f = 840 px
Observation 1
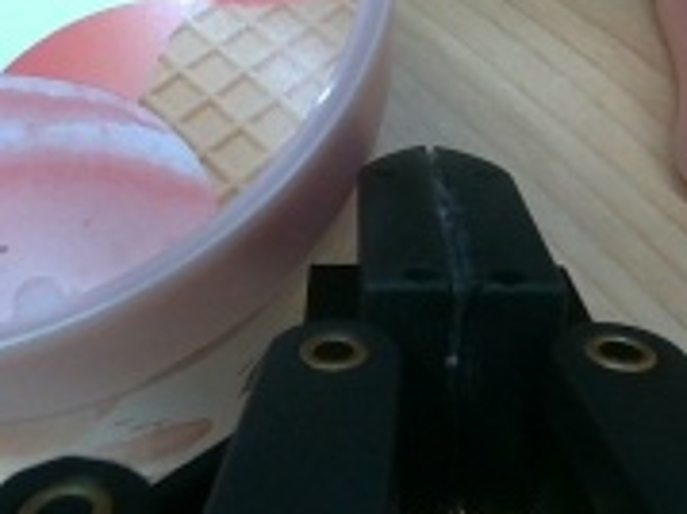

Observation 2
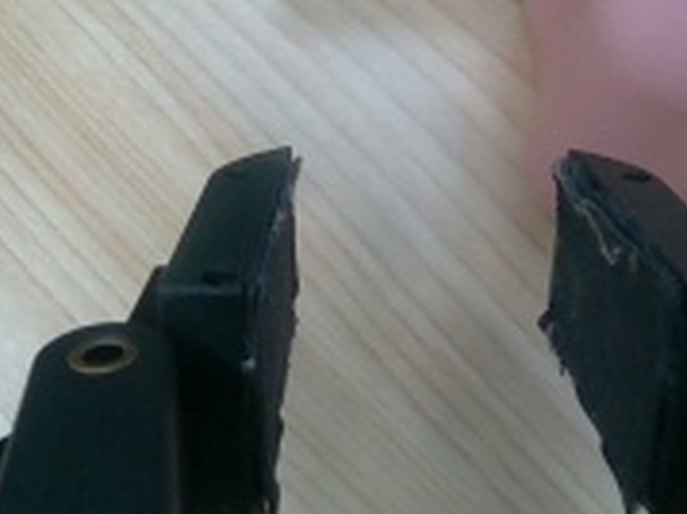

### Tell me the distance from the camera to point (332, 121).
~17.3 cm

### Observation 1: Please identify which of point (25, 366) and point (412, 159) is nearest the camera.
point (25, 366)

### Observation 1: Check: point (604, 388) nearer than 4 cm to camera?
no

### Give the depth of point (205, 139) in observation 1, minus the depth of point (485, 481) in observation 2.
-7.7 cm

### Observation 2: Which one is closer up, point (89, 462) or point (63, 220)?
point (89, 462)

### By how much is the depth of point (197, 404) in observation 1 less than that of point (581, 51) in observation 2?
2.9 cm

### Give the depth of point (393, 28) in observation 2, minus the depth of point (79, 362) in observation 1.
10.0 cm

